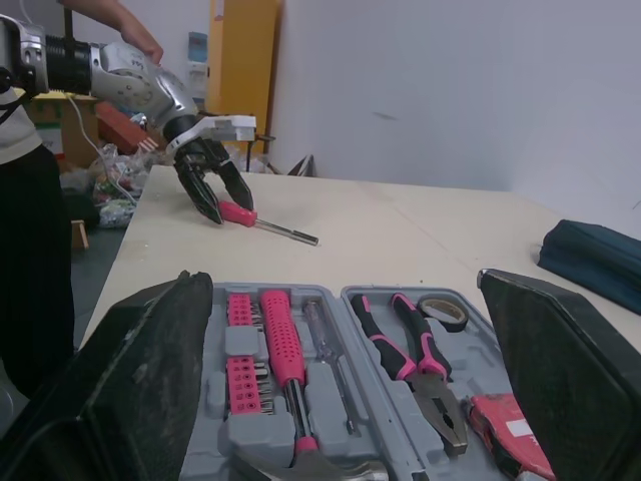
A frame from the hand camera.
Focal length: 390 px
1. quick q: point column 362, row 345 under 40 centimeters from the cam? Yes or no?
Yes
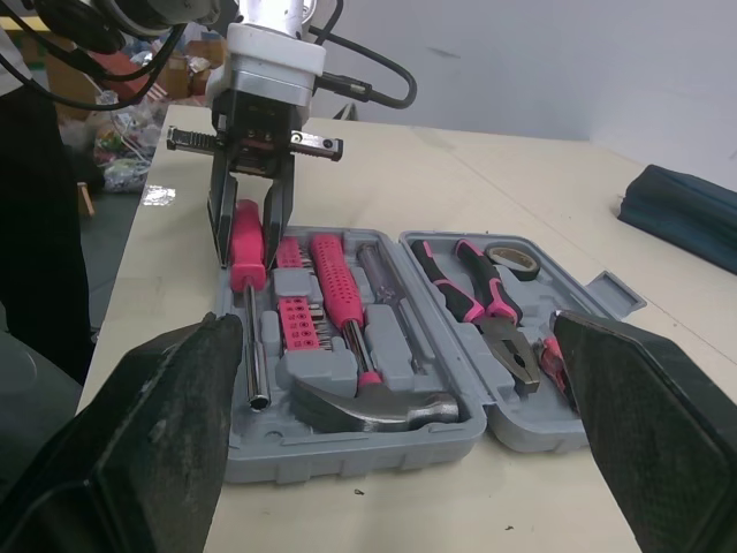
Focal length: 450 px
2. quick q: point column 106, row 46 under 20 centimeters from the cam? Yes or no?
No
